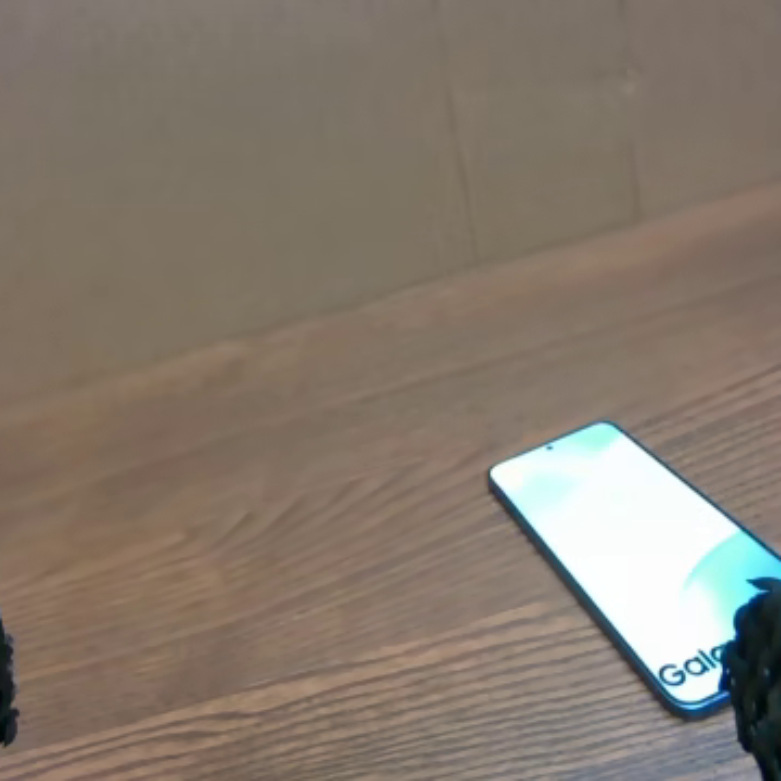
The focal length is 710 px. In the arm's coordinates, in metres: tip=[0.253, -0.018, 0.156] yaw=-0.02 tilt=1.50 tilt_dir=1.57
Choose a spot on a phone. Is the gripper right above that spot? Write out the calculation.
Phone: pixel (656, 556)
Going straight down, the gripper lands: below the picture
Gap right in the picture ≈ 0.096 m
Gap up in the picture ≈ 0.159 m
Picture right, in the arm's axes = (cos(yaw), sin(yaw)) = (cos(-0.02), sin(-0.02)) = (1.000, -0.020)
Picture up, in the arm's axes = (-sin(yaw), cos(yaw)) = (0.020, 1.000)
Move = gap right × picture right + gap up × picture up = 0.096 × (1.000, -0.020) + 0.159 × (0.020, 1.000) = (0.099, 0.157) m
New position = tip + move = (0.253, -0.018) + (0.099, 0.157) = (0.352, 0.139) m
Length of the move = √(0.099² + 0.157²) = 0.186 m
Lined up (within 0.02 m)? 0.186 ≥ 0.02, so no
